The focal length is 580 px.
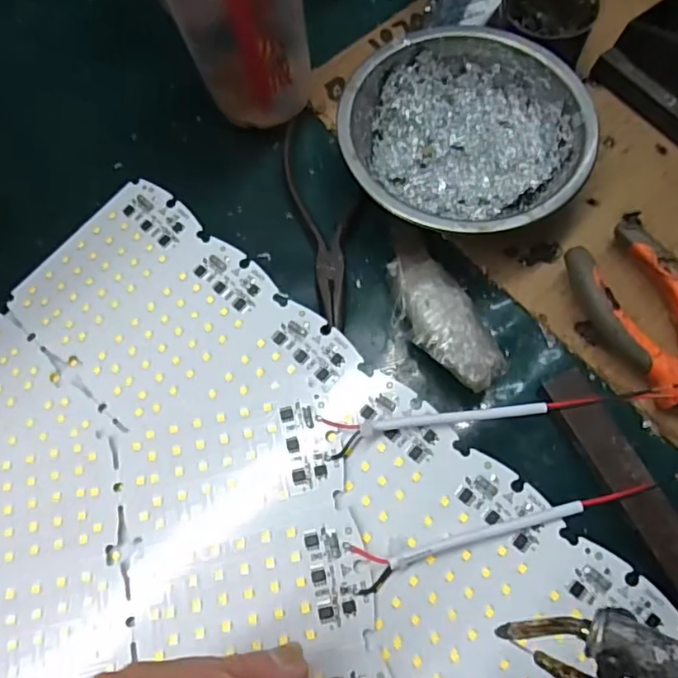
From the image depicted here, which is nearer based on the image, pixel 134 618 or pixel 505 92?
pixel 134 618

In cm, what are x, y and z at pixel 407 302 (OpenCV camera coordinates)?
(3.3, -1.8, 28.4)

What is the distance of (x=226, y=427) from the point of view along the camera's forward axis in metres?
0.240

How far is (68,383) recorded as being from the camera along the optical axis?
256 millimetres

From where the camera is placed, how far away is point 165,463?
23.6cm

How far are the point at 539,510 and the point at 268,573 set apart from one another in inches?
4.15

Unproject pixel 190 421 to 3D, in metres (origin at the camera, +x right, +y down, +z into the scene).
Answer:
(-0.062, 0.034, 0.242)

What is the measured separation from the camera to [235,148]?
348 mm

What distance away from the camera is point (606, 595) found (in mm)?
211

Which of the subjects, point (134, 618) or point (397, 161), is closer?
point (134, 618)

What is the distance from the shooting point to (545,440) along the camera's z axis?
0.912ft

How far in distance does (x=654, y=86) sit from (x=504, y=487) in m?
0.256

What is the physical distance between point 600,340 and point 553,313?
0.026 m

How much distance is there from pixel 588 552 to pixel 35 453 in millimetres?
223

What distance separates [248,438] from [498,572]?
108 mm

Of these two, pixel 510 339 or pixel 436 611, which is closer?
pixel 436 611

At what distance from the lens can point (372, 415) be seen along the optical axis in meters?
0.239

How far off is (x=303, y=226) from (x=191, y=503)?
161mm

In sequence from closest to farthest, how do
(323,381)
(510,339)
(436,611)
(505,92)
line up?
(436,611) < (323,381) < (510,339) < (505,92)

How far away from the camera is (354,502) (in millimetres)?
227

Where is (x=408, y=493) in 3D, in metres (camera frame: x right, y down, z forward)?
(0.027, 0.060, 0.228)

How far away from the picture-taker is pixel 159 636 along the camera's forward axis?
0.215m

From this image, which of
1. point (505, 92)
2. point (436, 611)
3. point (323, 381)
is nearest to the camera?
point (436, 611)
